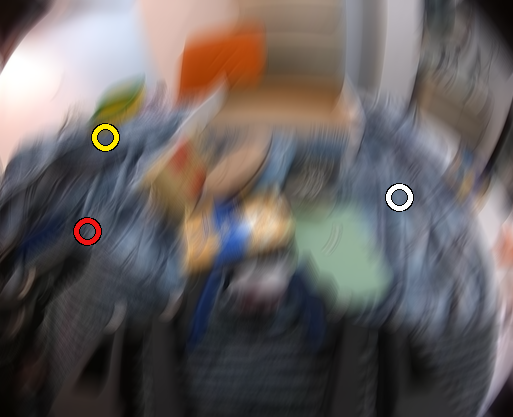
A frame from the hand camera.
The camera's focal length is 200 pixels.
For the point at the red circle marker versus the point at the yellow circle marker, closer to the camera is the point at the red circle marker.
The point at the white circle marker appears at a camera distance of 0.177 meters.
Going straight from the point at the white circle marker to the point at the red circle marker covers 0.382 meters.
